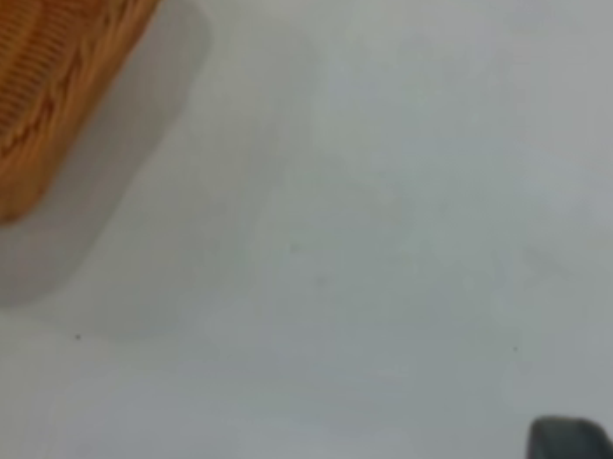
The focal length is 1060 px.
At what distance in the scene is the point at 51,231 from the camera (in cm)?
47.4

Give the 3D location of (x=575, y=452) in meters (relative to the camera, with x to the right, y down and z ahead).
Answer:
(0.028, 0.024, 0.114)

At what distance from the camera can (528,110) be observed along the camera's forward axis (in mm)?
526

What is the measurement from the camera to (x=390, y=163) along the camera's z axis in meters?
0.505

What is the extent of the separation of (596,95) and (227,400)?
243 millimetres

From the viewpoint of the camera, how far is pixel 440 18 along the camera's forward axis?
0.554 meters

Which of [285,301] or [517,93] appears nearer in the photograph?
[285,301]

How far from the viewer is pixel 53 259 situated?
0.467 metres

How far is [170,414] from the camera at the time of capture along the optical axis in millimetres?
434

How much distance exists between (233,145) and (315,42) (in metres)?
0.077

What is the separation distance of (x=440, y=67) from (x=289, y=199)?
0.112 metres

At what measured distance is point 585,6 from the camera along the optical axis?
0.564 meters

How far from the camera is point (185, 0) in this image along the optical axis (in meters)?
0.549

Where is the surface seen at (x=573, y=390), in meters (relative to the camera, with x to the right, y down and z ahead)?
(0.112, 0.068, 0.452)

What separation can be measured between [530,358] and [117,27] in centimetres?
22.2

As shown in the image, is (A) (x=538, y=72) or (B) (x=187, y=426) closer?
(B) (x=187, y=426)

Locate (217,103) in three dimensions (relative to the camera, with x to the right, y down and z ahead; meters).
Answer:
(-0.043, -0.061, 0.516)

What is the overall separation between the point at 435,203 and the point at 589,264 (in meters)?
0.074

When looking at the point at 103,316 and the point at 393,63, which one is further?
the point at 393,63

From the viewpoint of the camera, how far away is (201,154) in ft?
1.643

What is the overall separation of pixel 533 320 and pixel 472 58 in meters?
0.147
